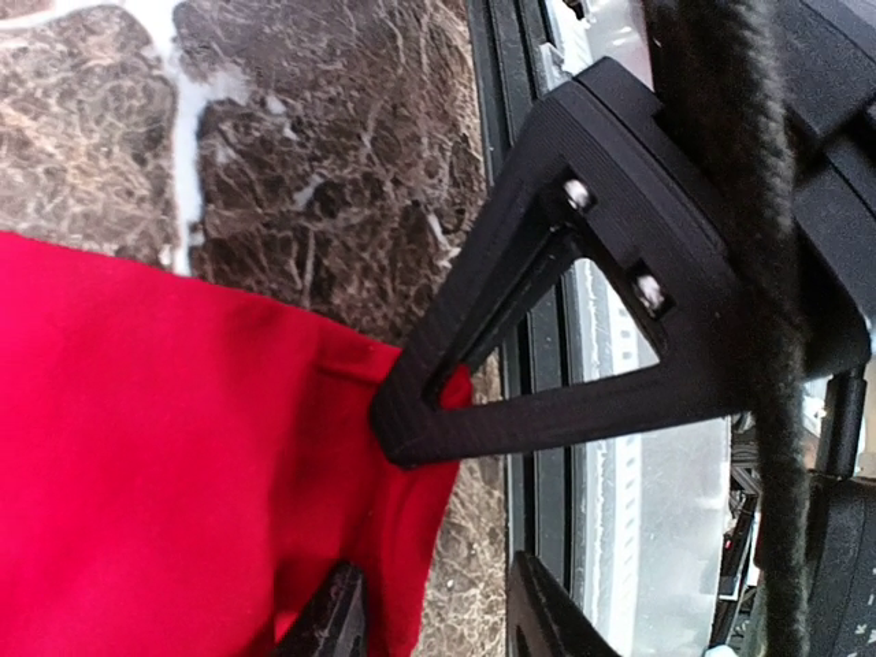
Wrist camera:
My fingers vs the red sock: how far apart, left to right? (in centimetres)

Left: 4.0 cm.

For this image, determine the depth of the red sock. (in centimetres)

~6.8 cm.

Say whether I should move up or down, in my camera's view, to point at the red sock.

Up.

